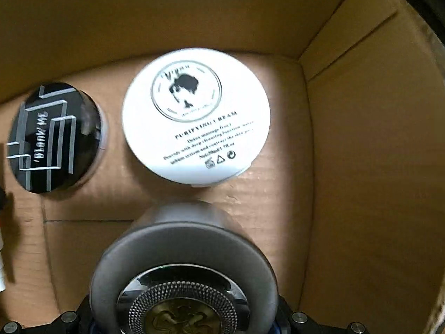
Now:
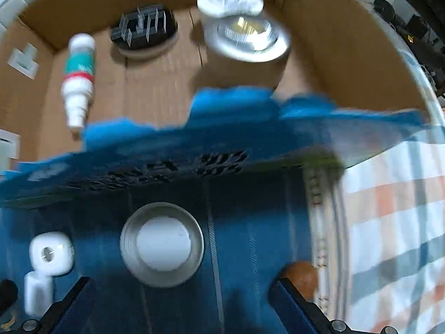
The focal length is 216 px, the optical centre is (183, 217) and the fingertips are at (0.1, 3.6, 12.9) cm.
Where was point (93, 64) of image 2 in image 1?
out of view
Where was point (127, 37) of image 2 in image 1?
[25, 163]
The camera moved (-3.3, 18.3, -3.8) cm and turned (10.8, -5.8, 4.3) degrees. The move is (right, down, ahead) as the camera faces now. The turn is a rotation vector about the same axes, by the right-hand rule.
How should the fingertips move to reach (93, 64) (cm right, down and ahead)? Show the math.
Match in image 1: out of view, so can't triangulate
Depth by eye ≈ 18.1 cm
Right of the camera ≈ -10.1 cm
Down from the camera ≈ -17.2 cm
From the fingertips = (right, down, depth) − fingertips = (-10.1, -17.2, 18.1) − (0.1, 3.6, 12.9) = (-10.2, -20.8, 5.2) cm
Between the fingers? no
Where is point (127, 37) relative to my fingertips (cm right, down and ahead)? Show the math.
Match in image 1: (25, 163)
Lens distortion: too large to triangulate
Depth by eye ≈ 15.8 cm
Right of the camera ≈ -5.8 cm
Down from the camera ≈ -18.5 cm
From the fingertips = (right, down, depth) − fingertips = (-5.8, -18.5, 15.8) − (0.1, 3.6, 12.9) = (-5.9, -22.1, 2.9) cm
Between the fingers? no
